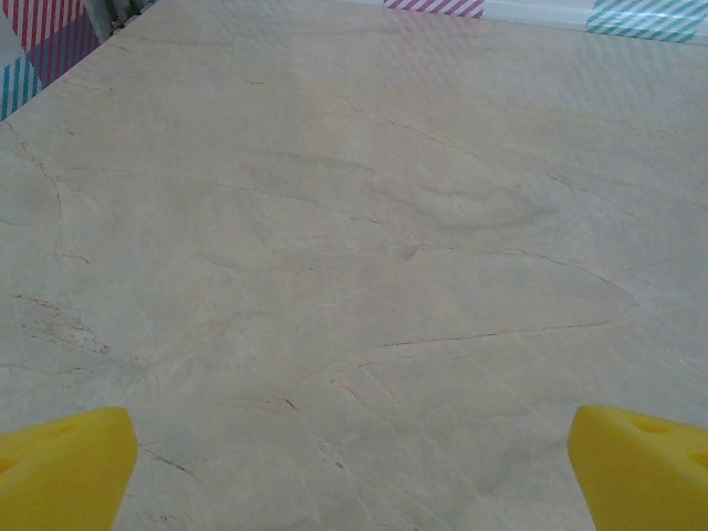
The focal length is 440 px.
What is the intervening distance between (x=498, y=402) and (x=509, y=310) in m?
0.043

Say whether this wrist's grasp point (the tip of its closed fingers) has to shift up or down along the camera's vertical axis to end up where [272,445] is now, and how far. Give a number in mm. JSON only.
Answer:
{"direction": "down", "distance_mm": 26}

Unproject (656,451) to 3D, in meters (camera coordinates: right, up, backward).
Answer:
(0.050, -0.030, -0.069)

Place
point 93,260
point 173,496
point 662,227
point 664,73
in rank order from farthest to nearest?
1. point 664,73
2. point 662,227
3. point 93,260
4. point 173,496

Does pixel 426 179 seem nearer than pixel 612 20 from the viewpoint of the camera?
Yes

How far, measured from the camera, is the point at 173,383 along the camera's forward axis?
0.161 meters

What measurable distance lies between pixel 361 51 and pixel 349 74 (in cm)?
3.8

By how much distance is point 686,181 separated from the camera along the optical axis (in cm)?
24.7

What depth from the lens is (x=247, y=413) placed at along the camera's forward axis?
0.154 m

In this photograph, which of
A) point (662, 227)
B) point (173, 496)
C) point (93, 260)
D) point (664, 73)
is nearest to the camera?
point (173, 496)

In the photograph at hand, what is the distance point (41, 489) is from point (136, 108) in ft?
0.864

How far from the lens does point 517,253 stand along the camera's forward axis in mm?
207

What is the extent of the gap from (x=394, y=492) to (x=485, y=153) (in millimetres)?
194

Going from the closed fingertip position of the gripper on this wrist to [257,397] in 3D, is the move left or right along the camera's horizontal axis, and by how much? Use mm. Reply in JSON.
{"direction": "left", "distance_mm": 34}

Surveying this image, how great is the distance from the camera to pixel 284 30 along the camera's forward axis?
355 millimetres

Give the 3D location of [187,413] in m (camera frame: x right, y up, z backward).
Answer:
(-0.057, -0.052, -0.153)

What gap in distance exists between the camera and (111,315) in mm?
178

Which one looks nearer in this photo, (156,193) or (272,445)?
(272,445)

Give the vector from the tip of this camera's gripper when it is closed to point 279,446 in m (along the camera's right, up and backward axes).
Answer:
(-0.024, -0.026, -0.055)

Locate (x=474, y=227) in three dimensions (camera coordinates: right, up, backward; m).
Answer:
(0.063, 0.020, -0.217)

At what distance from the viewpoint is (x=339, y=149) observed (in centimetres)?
25.4

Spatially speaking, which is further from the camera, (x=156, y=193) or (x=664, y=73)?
(x=664, y=73)

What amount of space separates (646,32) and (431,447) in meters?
0.410

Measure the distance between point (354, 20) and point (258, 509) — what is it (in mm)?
375

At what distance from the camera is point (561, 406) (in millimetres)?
159

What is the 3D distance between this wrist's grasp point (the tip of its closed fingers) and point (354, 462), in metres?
0.060

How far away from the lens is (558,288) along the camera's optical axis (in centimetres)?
19.4
